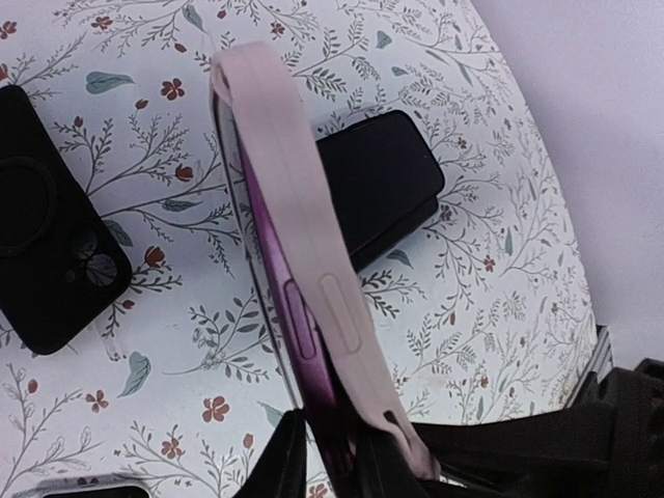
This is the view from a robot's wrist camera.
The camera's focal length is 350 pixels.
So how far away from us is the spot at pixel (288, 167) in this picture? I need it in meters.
0.062
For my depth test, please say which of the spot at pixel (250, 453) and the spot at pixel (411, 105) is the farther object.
spot at pixel (411, 105)
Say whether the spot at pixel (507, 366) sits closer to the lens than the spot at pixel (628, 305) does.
yes
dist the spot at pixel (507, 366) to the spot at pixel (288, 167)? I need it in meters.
0.352
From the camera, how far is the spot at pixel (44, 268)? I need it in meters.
0.139
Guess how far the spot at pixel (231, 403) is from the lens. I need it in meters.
0.188
